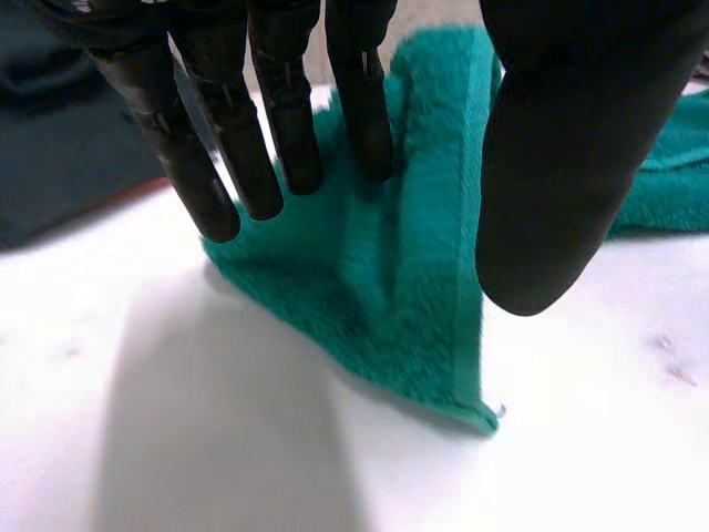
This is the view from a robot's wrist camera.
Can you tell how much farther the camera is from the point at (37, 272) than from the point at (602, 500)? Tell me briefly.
11.3 cm farther.
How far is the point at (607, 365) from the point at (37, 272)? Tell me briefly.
26.9 cm
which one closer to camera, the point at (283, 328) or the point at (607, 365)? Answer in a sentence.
It's the point at (607, 365).
